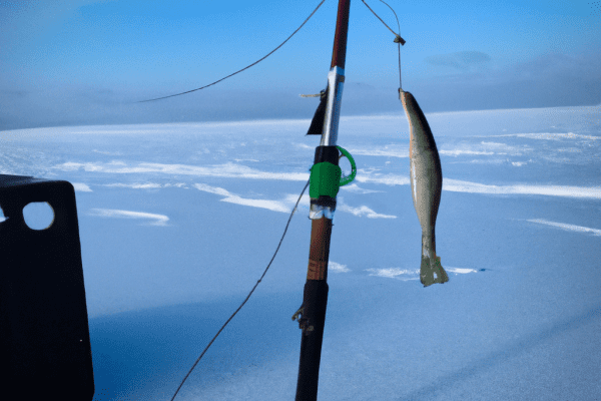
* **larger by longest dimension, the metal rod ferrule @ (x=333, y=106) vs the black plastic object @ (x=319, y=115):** The metal rod ferrule.
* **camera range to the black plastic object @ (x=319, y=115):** 64.1 centimetres.
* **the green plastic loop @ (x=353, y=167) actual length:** 3.5 centimetres.
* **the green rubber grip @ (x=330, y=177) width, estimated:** 3.3 centimetres.
